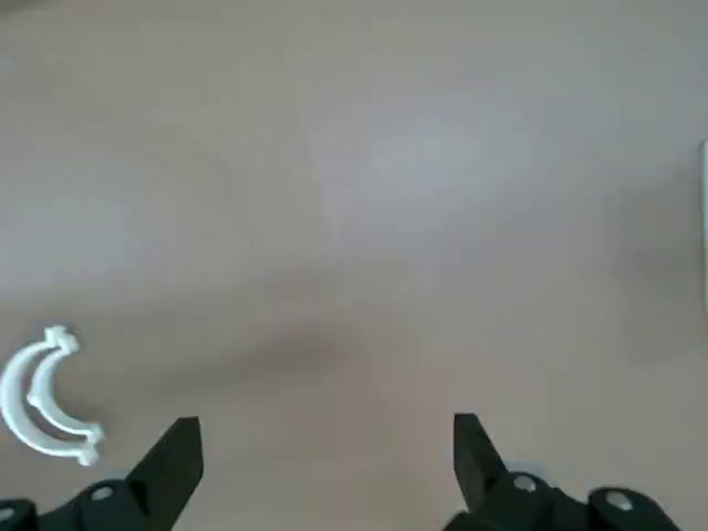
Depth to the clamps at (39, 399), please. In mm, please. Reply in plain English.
I'd say 587 millimeters.

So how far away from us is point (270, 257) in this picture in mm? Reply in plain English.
579 millimeters, roughly.

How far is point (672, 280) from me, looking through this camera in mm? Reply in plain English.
That's 577 millimeters.

